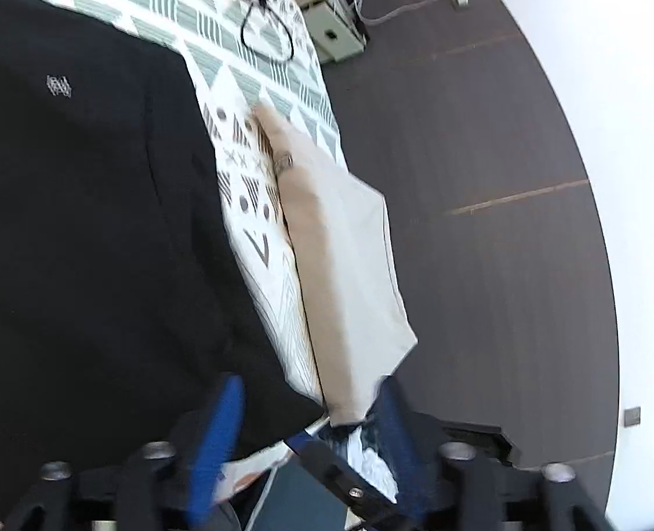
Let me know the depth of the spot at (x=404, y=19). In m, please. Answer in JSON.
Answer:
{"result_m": 1.4}
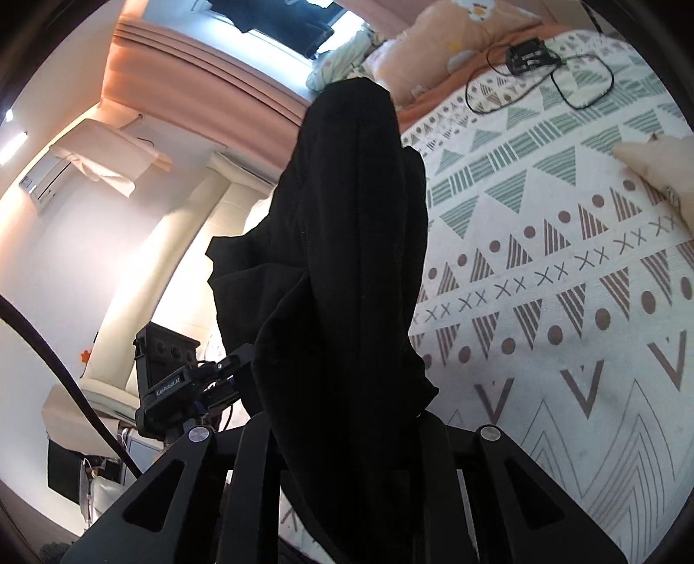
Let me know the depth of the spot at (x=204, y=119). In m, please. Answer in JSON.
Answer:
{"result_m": 1.4}
